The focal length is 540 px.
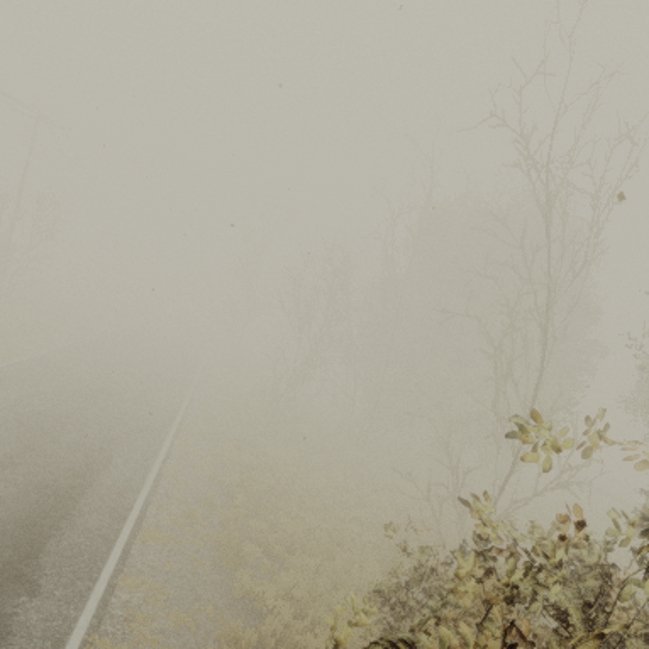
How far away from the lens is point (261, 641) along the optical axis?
939 centimetres

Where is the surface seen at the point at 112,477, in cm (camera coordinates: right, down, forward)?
(-575, 420, 1426)

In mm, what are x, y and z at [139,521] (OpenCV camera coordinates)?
(-4444, 4770, 12466)

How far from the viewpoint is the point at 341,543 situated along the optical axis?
50.0 ft

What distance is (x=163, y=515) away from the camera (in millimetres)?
13140

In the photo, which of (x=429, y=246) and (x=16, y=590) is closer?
(x=16, y=590)

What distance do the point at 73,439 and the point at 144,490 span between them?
3.33 m

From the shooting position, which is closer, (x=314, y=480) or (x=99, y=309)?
(x=314, y=480)

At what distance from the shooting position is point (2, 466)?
496 inches

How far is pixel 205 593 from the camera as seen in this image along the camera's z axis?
10383 millimetres

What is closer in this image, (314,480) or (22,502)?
(22,502)

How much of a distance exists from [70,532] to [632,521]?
10.9 m

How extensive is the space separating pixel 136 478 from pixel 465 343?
20.2m

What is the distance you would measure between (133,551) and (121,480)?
3.53 m

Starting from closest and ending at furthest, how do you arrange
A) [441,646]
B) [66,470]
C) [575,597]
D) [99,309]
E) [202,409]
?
[441,646] → [575,597] → [66,470] → [202,409] → [99,309]

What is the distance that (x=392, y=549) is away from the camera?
15325 mm

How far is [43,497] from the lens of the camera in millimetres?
11776

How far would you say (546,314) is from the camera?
14.1 meters

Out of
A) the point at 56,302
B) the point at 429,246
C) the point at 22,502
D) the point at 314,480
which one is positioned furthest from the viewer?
the point at 56,302

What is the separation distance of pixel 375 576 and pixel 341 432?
59.9 ft

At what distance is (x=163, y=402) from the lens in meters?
24.5
